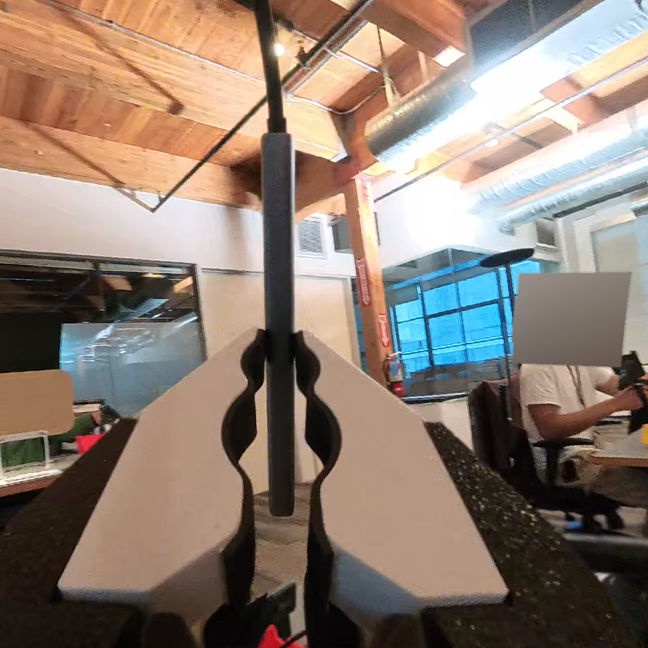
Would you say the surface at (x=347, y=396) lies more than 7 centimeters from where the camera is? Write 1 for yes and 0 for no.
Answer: 1
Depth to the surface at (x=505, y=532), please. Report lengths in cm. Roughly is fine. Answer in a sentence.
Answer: Relative to the camera, the surface at (x=505, y=532) sits at a depth of 7 centimeters.
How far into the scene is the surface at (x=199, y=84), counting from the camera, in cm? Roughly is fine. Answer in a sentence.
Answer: In camera coordinates, the surface at (x=199, y=84) has a depth of 335 centimeters.
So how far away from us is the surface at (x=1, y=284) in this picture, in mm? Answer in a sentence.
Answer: From where the picture was taken, the surface at (x=1, y=284) is about 3435 millimeters away.
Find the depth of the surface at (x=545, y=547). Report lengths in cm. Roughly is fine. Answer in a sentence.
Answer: The camera is separated from the surface at (x=545, y=547) by 7 centimeters.
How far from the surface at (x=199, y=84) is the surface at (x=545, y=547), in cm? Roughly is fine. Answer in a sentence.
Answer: The distance from the surface at (x=545, y=547) to the surface at (x=199, y=84) is 380 centimeters.
